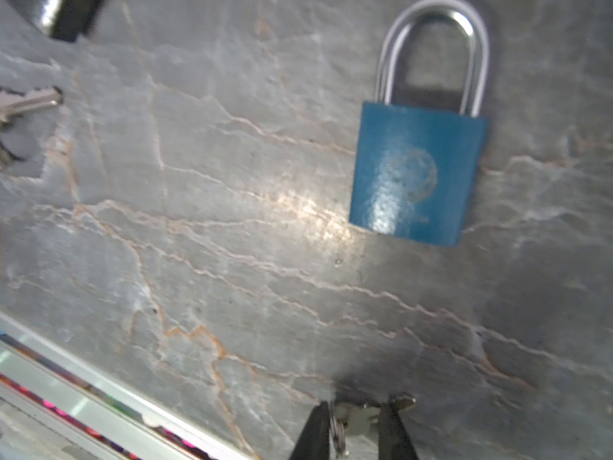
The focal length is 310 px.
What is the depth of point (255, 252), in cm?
9.2
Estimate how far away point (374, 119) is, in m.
0.06
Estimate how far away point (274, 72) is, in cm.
7.4
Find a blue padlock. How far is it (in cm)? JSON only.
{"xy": [418, 146], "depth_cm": 6.1}
